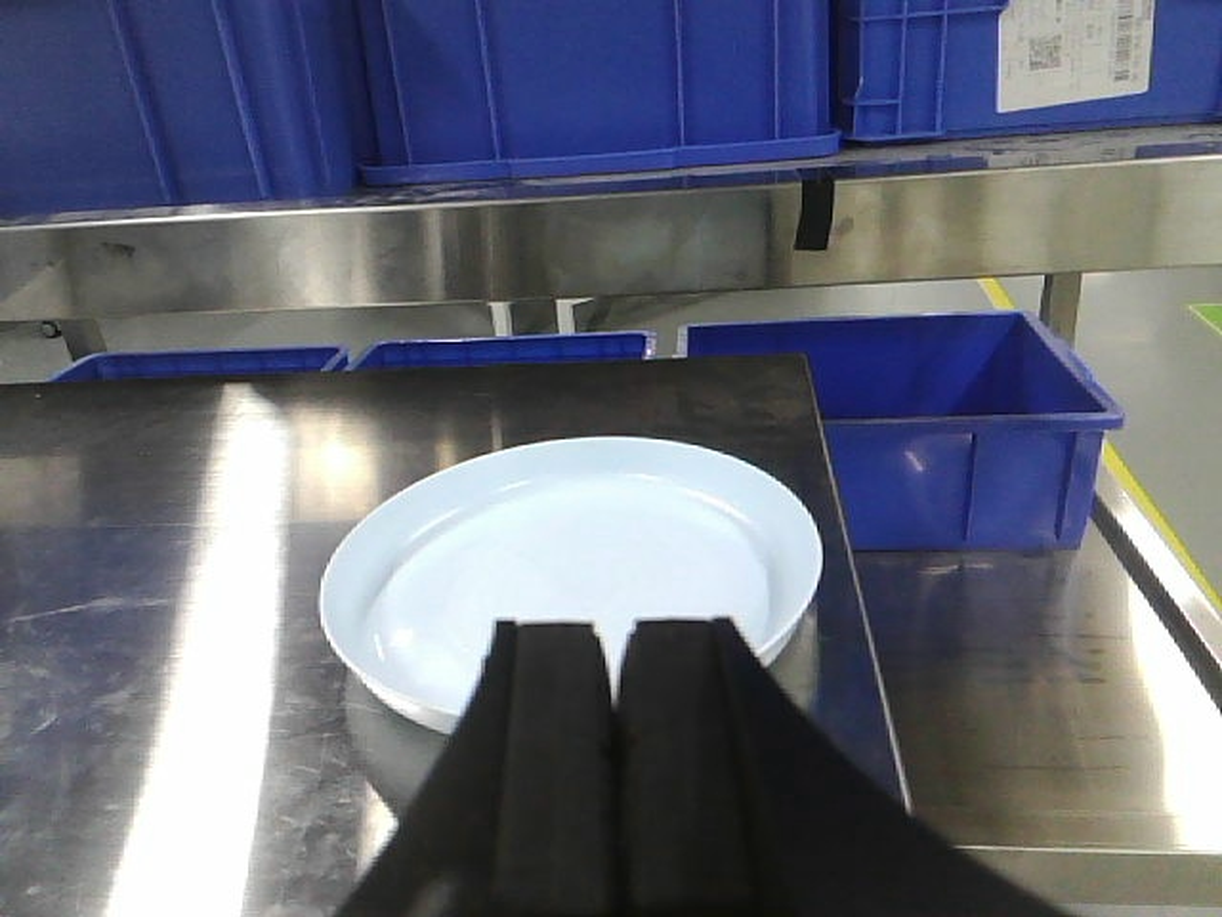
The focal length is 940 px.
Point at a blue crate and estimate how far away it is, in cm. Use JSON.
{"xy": [965, 421], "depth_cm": 103.6}
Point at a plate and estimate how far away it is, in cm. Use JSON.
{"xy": [608, 533], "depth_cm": 39.7}
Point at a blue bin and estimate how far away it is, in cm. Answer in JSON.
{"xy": [923, 62], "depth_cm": 68.2}
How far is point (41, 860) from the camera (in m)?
0.267
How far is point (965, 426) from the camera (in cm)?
103.5
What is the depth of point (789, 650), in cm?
32.5
